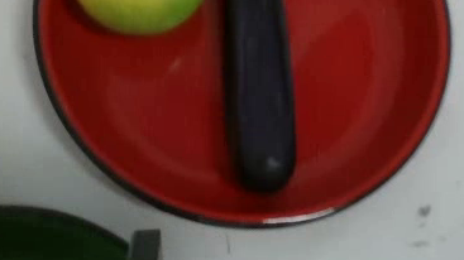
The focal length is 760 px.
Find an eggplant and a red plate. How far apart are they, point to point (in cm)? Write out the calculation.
Eggplant: pixel (259, 90), depth ≈ 42.2 cm
Red plate: pixel (138, 100), depth ≈ 45.4 cm
Difference across the image ≈ 7.0 cm
Depth difference = 45.4 − 42.2 = 3.2 cm
Total distance = √(difference across the image² + depth difference²) = √(7.0² + 3.2²) = 7.7 cm
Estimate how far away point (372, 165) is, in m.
0.438
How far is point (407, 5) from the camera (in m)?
0.475
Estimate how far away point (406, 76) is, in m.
0.464
